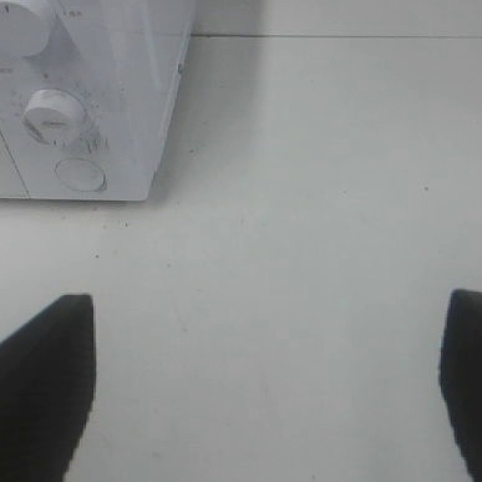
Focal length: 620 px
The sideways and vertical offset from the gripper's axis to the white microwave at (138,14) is 84 mm to the left and 21 mm up.
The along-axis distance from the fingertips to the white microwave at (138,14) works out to 349 mm.
